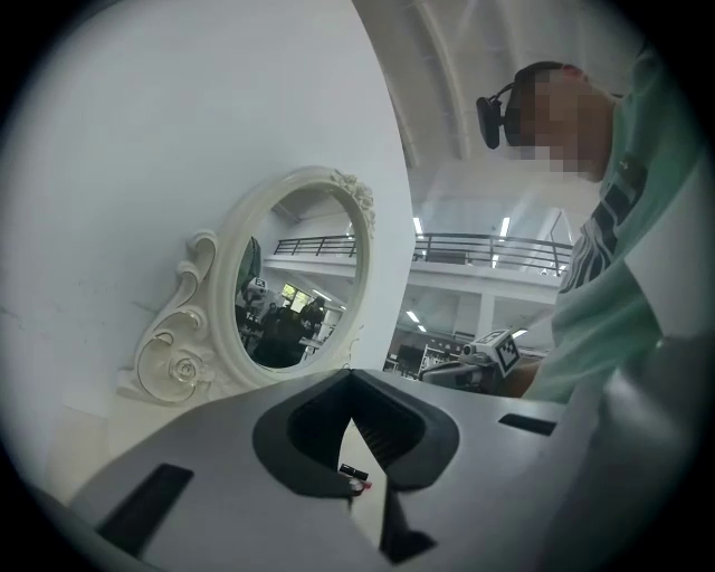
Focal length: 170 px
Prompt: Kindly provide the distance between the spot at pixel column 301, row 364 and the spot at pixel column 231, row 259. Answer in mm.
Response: about 348mm

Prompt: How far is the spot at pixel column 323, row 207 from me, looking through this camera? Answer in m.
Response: about 0.436m

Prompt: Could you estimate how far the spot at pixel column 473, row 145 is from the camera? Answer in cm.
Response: about 275.1cm

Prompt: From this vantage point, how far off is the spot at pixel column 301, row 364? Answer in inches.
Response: about 17.9in

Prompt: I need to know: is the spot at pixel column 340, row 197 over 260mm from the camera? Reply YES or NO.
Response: YES

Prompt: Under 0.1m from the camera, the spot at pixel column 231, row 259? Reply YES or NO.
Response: NO

